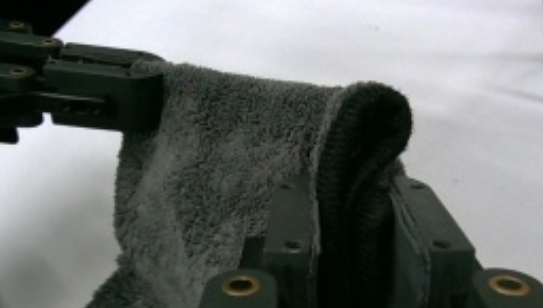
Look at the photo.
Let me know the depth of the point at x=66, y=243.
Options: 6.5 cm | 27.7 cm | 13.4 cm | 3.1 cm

27.7 cm

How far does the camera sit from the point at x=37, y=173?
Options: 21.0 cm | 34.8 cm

34.8 cm

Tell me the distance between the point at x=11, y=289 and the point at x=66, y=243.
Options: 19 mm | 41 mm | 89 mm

41 mm

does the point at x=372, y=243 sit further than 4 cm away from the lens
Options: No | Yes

Yes

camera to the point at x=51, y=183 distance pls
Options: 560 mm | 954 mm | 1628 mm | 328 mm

328 mm

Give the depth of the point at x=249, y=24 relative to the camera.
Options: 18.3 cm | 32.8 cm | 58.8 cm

32.8 cm

